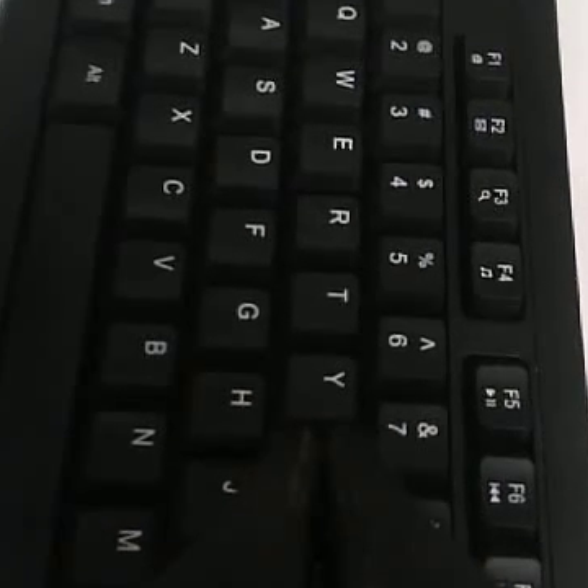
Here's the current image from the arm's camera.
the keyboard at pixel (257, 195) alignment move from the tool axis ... 12 millimetres to the left and 32 millimetres up.
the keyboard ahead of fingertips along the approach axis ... 78 millimetres.
